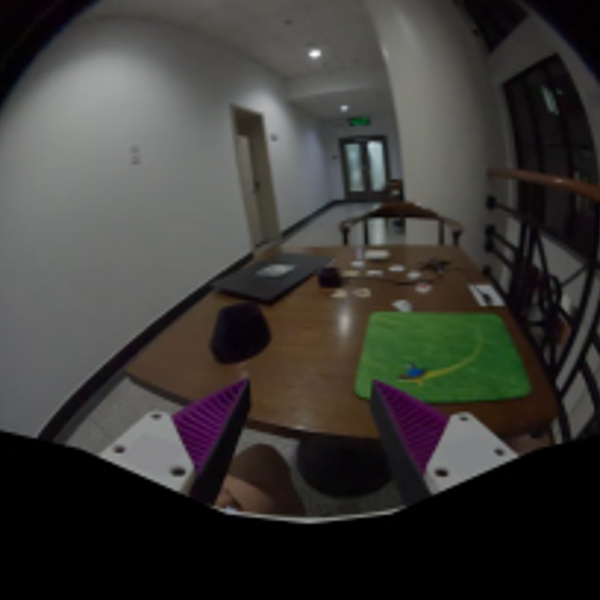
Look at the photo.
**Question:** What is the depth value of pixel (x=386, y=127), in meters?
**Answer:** 5.721

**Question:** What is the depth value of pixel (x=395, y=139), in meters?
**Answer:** 5.804

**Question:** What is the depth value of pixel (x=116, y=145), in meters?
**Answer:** 1.169

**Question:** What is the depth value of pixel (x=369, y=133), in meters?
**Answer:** 5.965

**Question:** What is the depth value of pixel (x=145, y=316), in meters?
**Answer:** 1.708

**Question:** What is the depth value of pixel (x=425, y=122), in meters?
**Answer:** 1.443

